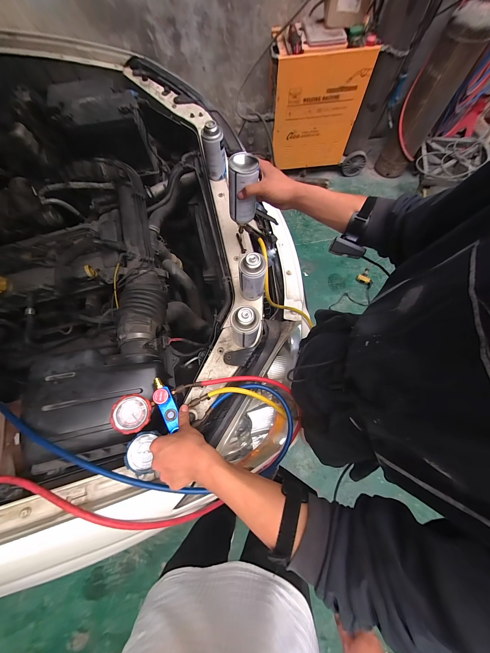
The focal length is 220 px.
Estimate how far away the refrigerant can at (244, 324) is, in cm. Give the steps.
Endpoints: (246, 305), (246, 348)
Real size ≈ 9.6 cm
Size in the image = 348 − 305 = 43 px
Depth = focal length × real size / size in the image = 220 × 9.6 / 43 = 49.1 cm
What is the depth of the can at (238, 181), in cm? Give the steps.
Endpoints: (243, 151), (243, 226)
Real size ≈ 17.1 cm
Size in the image = 226 − 151 = 75 px
Depth = focal length × real size / size in the image = 220 × 17.1 / 75 = 50.2 cm
